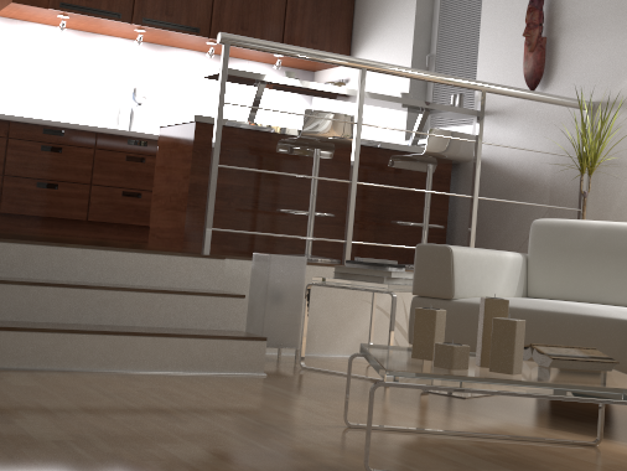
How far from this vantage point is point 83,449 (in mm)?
2668

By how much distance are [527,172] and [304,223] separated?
1416 millimetres

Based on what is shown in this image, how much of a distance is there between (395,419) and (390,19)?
17.2ft

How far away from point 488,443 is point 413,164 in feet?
12.3

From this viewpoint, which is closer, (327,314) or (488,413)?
(488,413)

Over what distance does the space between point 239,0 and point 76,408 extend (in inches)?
220

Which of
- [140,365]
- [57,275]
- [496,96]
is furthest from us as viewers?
[496,96]

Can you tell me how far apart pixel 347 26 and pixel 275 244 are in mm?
2788

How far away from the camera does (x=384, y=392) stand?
4.21m

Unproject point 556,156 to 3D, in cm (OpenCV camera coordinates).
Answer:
(146, -47, 642)

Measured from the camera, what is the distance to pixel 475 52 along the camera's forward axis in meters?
7.48

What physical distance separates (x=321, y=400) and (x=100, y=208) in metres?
4.42

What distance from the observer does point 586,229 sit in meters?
4.51

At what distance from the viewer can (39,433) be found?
111 inches

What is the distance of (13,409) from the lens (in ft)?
10.3

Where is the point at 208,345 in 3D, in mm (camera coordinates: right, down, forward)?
(-406, 422, 4300)

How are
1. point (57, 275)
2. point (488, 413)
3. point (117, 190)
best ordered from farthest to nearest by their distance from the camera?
point (117, 190)
point (57, 275)
point (488, 413)

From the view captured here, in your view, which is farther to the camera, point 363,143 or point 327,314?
point 363,143

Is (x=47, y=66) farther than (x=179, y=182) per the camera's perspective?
Yes

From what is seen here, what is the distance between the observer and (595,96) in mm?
6153

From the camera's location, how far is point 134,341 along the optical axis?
164 inches

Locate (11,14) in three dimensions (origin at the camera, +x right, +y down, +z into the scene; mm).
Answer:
(-2226, -1637, 7989)

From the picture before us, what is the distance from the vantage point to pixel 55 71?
832cm
